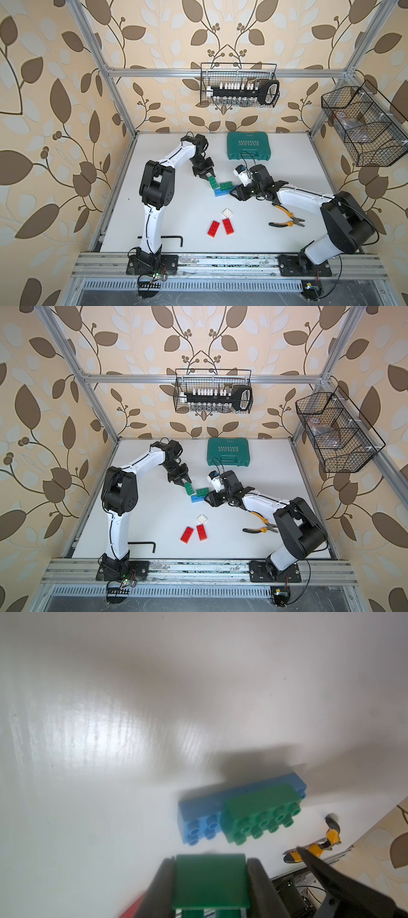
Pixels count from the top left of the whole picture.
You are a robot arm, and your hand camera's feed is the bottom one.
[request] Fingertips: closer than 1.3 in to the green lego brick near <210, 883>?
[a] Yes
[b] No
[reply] a
